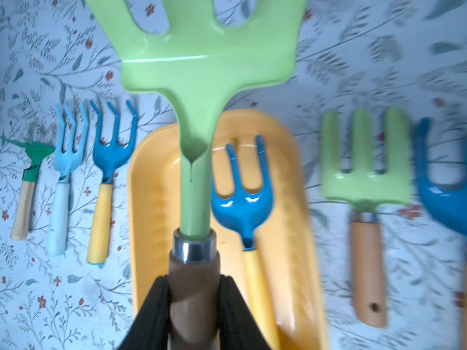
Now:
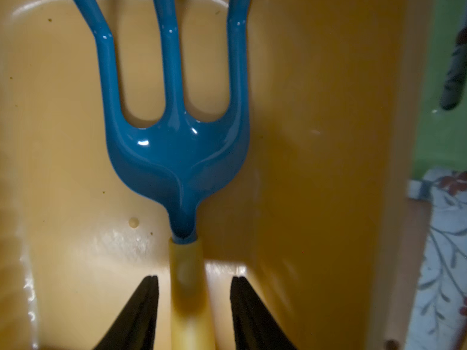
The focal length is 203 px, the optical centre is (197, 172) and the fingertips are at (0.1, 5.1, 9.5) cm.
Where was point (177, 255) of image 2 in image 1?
[245, 257]
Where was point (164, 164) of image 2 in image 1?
[235, 213]
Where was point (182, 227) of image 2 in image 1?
[246, 243]
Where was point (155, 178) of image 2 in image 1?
[232, 220]
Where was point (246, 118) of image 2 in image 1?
[271, 190]
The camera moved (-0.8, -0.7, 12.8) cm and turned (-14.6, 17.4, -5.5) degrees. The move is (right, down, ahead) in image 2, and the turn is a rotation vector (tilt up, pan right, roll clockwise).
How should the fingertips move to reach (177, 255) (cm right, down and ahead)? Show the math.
Match in image 1: (245, 257)
Lens distortion: small, but non-square pixels can throw off triangulation
Depth by eye ≈ 9.8 cm
Right of the camera ≈ -1.0 cm
Down from the camera ≈ 3.8 cm
Offset = (right, down, depth) − fingertips = (-1.0, 3.8, 9.8) − (0.1, 5.1, 9.5) = (-1.1, -1.3, 0.3) cm
Between the fingers? maybe
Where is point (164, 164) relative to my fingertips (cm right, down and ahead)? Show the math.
Match in image 1: (235, 213)
Lens distortion: small, but non-square pixels can throw off triangulation
Depth by eye ≈ 10.3 cm
Right of the camera = (x − centre x) × depth / focal length = (164 − 197) × 10.3 / 203 = -1.7 cm
Down from the camera = (y − centre y) × depth / focal length = (164 − 172) × 10.3 / 203 = -0.4 cm
Offset = (right, down, depth) − fingertips = (-1.7, -0.4, 10.3) − (0.1, 5.1, 9.5) = (-1.8, -5.5, 0.8) cm
Between the fingers? no
